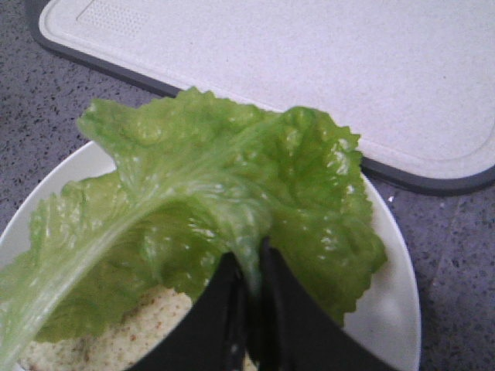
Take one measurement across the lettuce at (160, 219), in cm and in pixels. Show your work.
Actual span ≈ 12.3 cm
Edges: (31, 237), (363, 191)
Apparent span = √((363 − 31)² + (237 − 191)²) = 335 px
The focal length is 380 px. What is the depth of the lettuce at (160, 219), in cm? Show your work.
Distance from the camera = focal length × actual span / apparent span = 380 × 12.3 / 335 = 14.0 cm
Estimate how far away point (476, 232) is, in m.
0.17
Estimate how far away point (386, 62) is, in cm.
21.7
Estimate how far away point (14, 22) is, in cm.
28.2
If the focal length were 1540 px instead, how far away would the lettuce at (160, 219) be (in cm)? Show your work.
Distance from the camera = focal length × actual span / apparent span = 1540 × 12.3 / 335 = 56.5 cm
